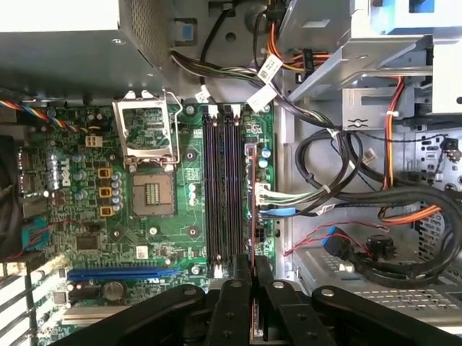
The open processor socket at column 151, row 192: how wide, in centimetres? Roughly 4 centimetres.
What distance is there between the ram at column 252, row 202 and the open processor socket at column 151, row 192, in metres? ~0.10 metres
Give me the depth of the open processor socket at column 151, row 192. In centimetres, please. I'd say 28 centimetres.
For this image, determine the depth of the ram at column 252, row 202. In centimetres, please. The ram at column 252, row 202 sits about 27 centimetres away.
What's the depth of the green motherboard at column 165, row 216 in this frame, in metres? Around 0.28 metres.
